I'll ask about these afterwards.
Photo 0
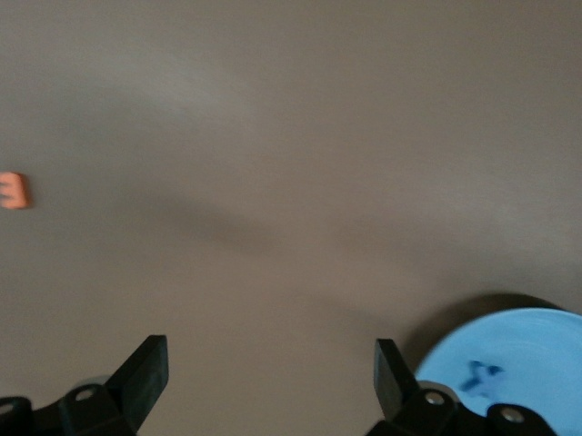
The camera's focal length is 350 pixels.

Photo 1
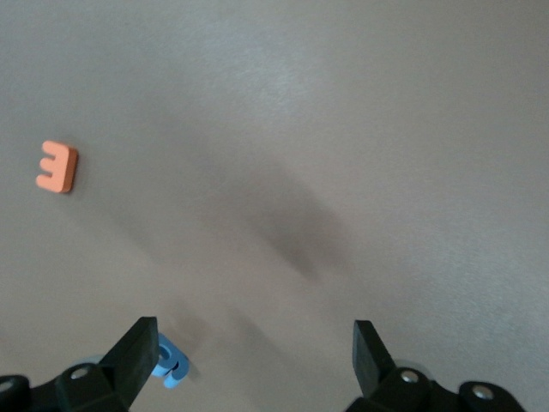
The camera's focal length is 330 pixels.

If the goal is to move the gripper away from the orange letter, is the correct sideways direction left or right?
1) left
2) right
2

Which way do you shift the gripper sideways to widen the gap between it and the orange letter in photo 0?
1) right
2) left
1

